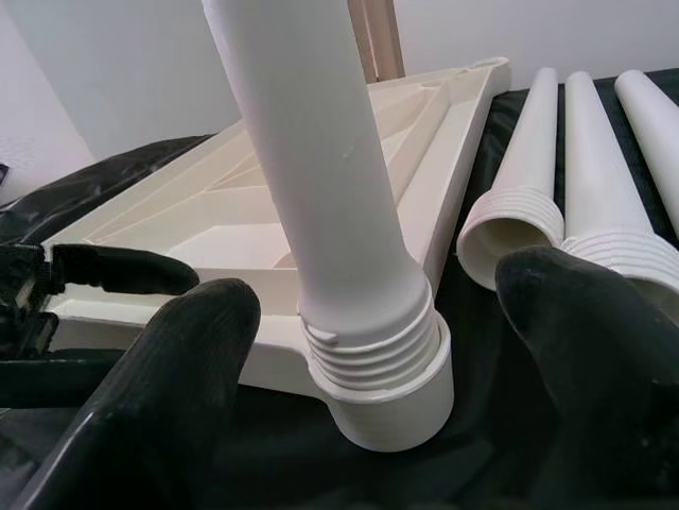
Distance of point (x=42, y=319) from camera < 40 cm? yes
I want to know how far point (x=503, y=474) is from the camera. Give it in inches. I'd say 5.8 in.
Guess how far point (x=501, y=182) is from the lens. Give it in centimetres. Roughly 24.7 cm.
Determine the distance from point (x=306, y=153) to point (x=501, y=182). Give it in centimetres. The distance is about 17.6 cm.
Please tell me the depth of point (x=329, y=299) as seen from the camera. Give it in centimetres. Approximately 12.8 cm.
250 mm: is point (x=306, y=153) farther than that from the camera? no
